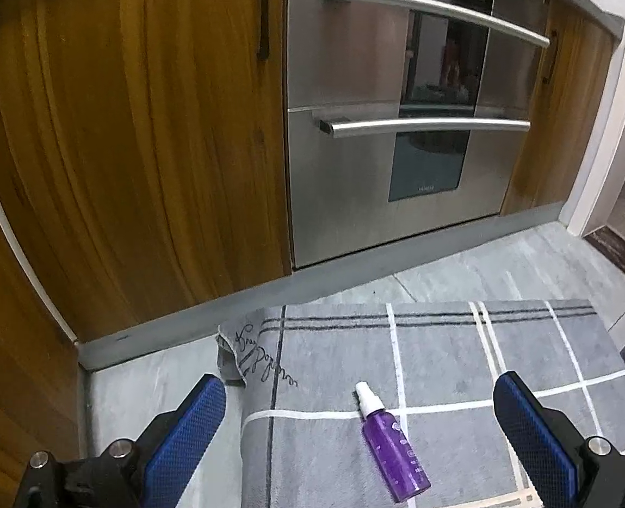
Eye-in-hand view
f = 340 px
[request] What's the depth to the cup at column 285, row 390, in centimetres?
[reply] Can't see any cup.
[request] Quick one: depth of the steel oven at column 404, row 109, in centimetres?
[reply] 53 cm.
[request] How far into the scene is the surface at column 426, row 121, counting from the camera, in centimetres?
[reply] 51 cm.
